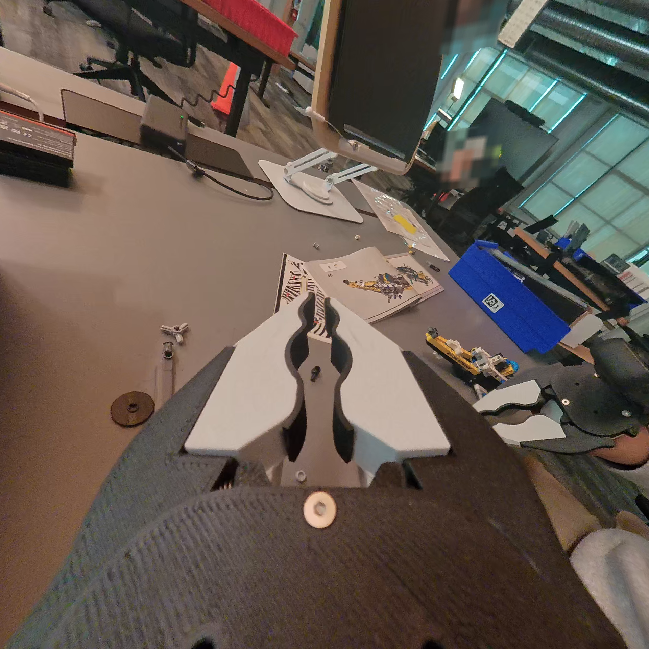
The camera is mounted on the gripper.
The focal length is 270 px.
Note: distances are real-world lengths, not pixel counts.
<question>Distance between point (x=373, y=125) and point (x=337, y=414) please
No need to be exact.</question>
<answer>Around 51 cm.</answer>
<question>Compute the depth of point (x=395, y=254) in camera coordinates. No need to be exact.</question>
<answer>Around 62 cm.</answer>
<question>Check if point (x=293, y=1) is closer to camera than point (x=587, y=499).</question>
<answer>No.</answer>
